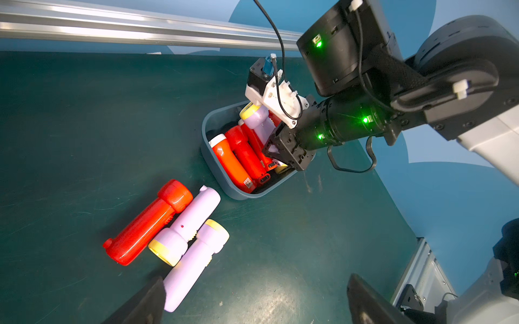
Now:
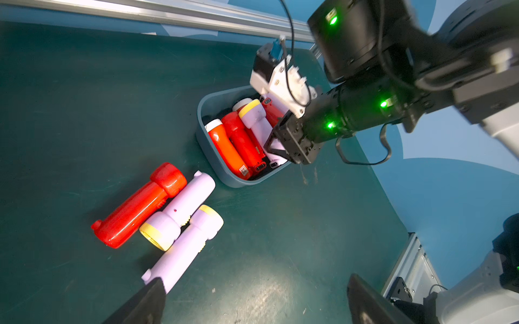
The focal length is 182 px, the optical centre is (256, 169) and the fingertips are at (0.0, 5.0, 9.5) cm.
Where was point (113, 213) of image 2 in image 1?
[123, 231]
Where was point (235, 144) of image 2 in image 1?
[238, 157]
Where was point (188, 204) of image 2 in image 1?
[194, 219]
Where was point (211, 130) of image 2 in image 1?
[215, 145]
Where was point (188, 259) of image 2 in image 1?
[196, 274]
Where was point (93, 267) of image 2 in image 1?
[105, 284]
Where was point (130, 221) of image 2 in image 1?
[139, 238]
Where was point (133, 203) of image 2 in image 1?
[142, 221]
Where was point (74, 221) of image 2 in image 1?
[87, 239]
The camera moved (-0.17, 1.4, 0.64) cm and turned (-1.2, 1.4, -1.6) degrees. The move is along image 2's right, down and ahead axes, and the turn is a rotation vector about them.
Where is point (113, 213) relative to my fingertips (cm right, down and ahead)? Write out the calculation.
In image 1: (123, 231)
Lens distortion: small, but non-square pixels can throw off triangulation
Depth by eye ≈ 23.0 cm
Right of the camera ≈ -18.2 cm
Down from the camera ≈ 5.2 cm
From the fingertips = (right, down, depth) - fingertips = (-18.2, 5.2, 23.0) - (0.0, 5.0, 9.5) = (-18.2, 0.2, 13.5) cm
Between the fingers? no
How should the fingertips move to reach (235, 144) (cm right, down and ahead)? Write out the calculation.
In image 1: (238, 157)
Lens distortion: small
Corrected for the turn = (238, 157) rotated by (1.2, -1.4, 1.6) degrees = (234, 153)
Shift in y = 153 - 144 = 9 px, too small to triangulate
Depth by eye ≈ 34.2 cm
Right of the camera ≈ -4.1 cm
Down from the camera ≈ -4.5 cm
From the fingertips = (right, down, depth) - fingertips = (-4.1, -4.5, 34.2) - (0.0, 5.0, 9.5) = (-4.1, -9.5, 24.7) cm
Between the fingers? no
